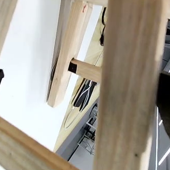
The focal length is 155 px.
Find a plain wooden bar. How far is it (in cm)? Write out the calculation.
Pixel: (128, 85)
Edge pixels: (101, 78), (157, 83)
Size in the image = √((157 - 101)² + (83 - 78)²) = 56 px
True size ≈ 2.4 cm
Distance from the camera = focal length · true size / size in the image = 155 · 2.4 / 56 = 6.6 cm
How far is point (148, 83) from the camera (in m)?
0.065
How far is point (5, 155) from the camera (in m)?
0.103
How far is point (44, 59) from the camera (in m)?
0.250
